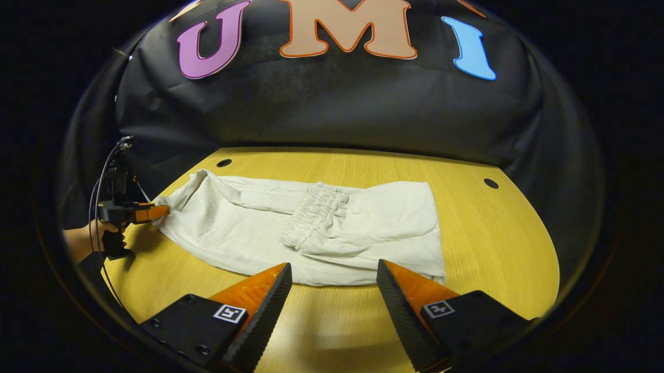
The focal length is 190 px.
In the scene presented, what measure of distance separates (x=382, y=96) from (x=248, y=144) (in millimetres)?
473

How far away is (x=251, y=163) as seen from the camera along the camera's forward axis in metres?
0.519

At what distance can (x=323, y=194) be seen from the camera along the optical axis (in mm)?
318

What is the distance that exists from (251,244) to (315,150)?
404 millimetres

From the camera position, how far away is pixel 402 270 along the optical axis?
0.401ft

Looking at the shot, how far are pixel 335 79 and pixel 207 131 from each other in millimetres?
483

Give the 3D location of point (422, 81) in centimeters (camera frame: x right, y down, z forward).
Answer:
(24.8, -32.9, 37.3)

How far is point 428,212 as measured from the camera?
0.280 meters

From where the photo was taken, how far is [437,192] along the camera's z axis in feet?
1.270

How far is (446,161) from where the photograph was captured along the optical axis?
52.6 centimetres

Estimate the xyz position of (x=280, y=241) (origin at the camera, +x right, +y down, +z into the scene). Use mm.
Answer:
(-81, 99, 266)

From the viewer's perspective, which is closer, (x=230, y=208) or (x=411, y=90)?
(x=230, y=208)

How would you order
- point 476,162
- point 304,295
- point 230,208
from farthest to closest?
point 476,162 → point 230,208 → point 304,295

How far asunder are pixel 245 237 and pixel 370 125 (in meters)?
0.438

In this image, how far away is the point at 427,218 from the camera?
0.269 metres

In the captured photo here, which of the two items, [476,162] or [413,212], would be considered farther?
[476,162]

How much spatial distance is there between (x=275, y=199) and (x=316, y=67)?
0.391 metres

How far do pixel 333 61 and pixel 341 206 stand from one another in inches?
16.17

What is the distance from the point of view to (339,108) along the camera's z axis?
0.458 metres

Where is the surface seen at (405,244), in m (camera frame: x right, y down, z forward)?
(0.104, 0.093, 0.231)

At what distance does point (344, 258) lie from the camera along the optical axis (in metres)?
0.231

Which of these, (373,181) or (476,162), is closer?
(373,181)

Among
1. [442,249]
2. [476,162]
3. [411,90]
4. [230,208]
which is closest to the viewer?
[442,249]
